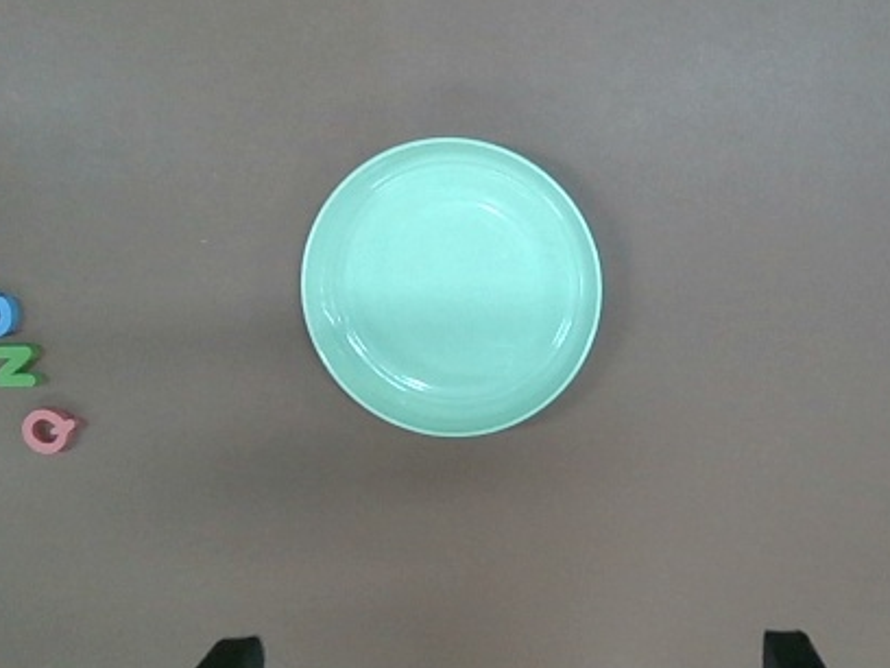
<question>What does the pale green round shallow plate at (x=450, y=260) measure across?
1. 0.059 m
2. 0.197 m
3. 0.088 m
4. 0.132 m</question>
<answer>2. 0.197 m</answer>
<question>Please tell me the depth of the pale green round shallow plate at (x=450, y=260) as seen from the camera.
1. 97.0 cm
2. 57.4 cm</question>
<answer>2. 57.4 cm</answer>
